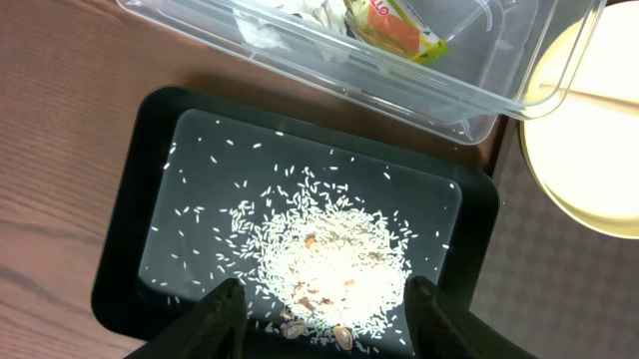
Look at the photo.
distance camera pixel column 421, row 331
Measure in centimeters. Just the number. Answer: 7.2
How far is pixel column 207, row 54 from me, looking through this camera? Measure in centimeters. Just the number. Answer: 26.9
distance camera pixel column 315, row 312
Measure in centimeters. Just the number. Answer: 27.3
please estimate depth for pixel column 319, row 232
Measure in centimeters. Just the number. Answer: 27.1
